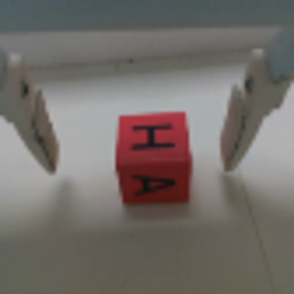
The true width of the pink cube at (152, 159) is 3.1 centimeters.
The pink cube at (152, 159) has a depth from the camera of 16.1 centimeters.
